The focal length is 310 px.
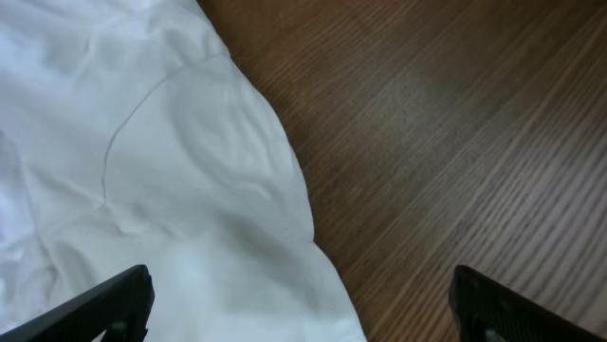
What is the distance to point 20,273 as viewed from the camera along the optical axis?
16.5 cm

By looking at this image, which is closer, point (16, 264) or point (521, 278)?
point (16, 264)

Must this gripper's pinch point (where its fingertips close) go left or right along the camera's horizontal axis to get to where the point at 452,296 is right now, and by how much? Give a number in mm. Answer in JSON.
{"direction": "right", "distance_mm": 48}

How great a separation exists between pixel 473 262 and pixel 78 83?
26.5cm

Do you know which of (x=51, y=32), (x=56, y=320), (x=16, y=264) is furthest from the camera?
(x=51, y=32)

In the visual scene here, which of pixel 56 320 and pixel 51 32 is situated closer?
pixel 56 320

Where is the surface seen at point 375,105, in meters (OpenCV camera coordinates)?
(0.049, -0.045, 0.211)

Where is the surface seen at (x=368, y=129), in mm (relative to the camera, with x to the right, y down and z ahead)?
(43, -28, 207)

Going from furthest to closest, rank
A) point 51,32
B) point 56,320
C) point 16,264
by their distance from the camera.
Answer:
point 51,32
point 16,264
point 56,320

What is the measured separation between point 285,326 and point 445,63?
20.7cm

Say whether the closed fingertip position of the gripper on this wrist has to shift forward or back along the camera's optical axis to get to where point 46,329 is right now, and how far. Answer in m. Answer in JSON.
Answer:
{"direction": "back", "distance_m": 0.037}

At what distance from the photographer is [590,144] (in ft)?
0.74

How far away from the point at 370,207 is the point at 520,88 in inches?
5.89

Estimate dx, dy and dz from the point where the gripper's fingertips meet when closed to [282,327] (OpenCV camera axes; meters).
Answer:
(-0.011, 0.048, 0.065)

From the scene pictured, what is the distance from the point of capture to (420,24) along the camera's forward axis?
228 mm

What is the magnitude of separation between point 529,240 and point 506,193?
3.4 centimetres

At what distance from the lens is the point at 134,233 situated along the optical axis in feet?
0.55

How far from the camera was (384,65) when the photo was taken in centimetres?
21.8

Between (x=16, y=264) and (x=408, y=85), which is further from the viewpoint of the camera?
(x=408, y=85)

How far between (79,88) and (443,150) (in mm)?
230

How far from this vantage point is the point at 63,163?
0.559ft

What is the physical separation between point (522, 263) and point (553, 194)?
5.6cm

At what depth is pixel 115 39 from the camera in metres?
0.18

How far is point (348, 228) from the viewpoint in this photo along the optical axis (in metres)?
0.19

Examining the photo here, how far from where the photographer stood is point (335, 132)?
204 mm

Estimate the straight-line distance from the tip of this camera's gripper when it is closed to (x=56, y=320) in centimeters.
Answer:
6.0

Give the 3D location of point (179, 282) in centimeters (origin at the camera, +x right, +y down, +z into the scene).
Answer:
(-6.6, 5.9, 16.3)
